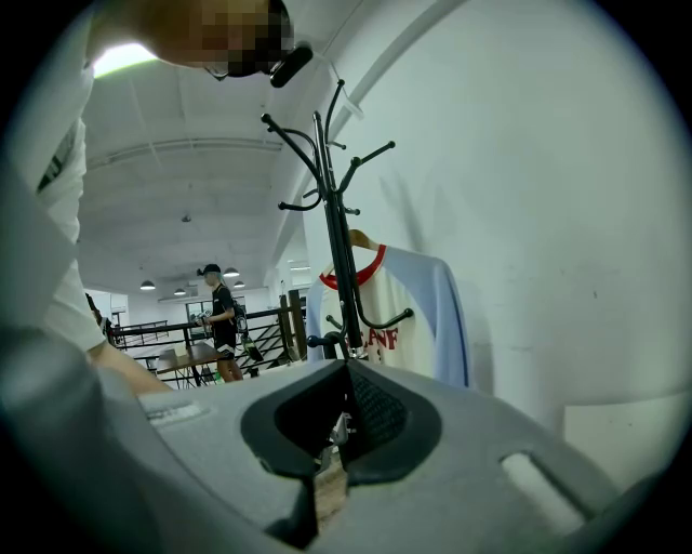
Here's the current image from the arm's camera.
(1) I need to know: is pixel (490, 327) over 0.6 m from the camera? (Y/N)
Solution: N.
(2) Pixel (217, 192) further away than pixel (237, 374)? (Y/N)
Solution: Y.
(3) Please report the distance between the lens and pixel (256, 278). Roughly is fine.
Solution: 5.4 m.
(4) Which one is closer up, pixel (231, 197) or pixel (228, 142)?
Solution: Pixel (228, 142).
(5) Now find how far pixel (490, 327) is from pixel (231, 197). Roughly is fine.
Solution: 4.4 m.
